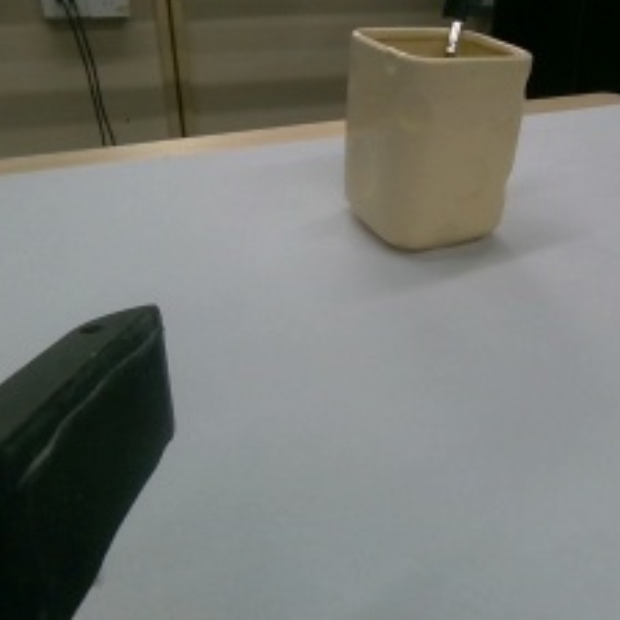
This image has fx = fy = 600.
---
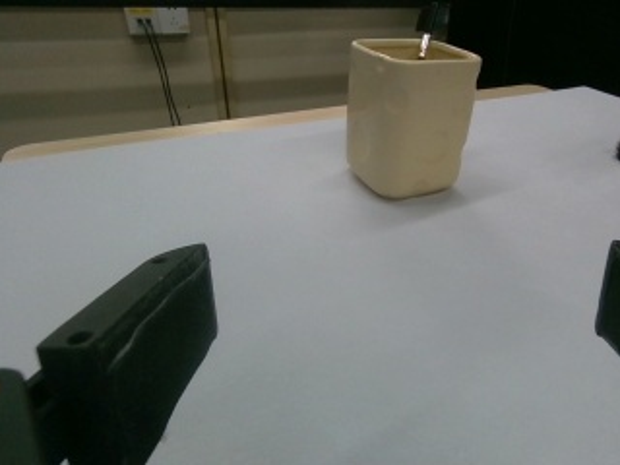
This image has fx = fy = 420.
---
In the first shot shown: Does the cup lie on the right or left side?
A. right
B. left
A
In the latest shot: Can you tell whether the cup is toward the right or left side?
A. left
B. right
B
